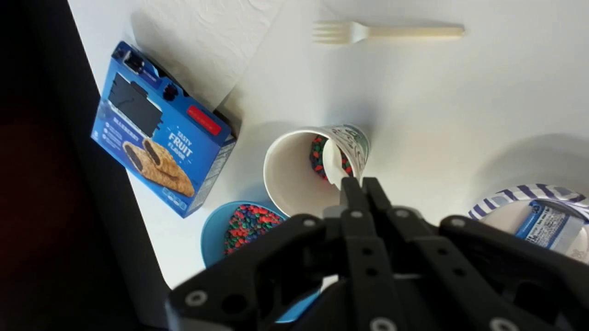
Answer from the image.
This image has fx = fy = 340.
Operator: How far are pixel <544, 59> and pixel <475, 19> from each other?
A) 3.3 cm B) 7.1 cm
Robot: B
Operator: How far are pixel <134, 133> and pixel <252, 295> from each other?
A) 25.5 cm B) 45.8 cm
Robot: B
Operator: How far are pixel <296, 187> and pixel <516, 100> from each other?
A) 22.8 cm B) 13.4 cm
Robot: A
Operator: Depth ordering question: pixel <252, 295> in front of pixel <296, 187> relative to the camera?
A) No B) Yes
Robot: B
